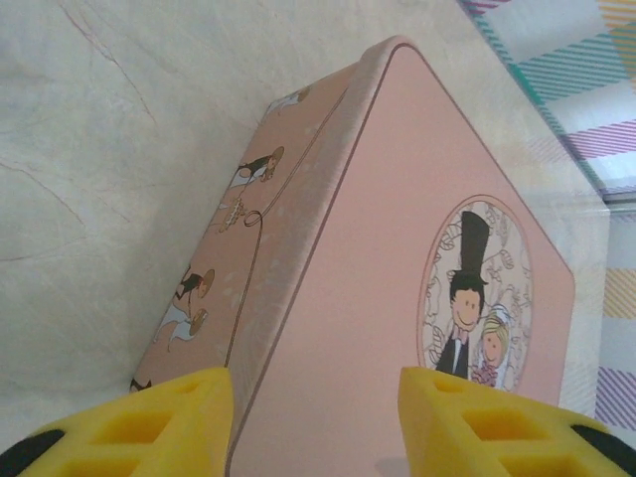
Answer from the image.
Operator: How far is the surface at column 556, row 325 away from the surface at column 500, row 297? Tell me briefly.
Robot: I get 86 millimeters.
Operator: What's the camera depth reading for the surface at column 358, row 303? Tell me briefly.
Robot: The camera is 135 millimeters from the surface at column 358, row 303.
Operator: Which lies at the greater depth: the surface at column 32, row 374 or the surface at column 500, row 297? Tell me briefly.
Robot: The surface at column 500, row 297 is further.
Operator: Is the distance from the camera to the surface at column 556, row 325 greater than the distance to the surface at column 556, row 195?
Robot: no
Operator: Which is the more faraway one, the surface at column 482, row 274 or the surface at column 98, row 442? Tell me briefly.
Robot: The surface at column 482, row 274 is further away.
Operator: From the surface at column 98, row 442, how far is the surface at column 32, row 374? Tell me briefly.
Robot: That's roughly 110 millimeters.
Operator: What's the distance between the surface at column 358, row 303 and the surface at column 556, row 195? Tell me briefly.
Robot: I get 483 millimeters.
